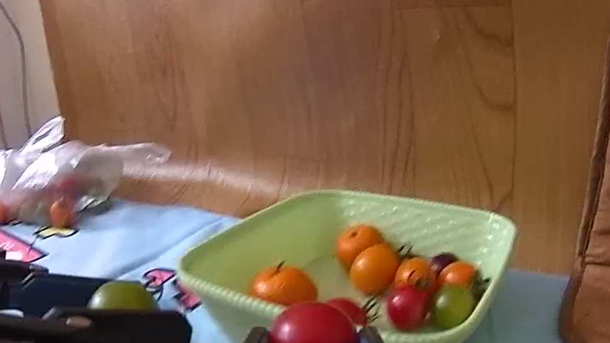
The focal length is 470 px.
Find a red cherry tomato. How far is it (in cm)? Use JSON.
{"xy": [408, 302], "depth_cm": 27.0}
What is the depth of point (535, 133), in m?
0.342
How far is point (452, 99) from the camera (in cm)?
36.8
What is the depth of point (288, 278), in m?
0.280
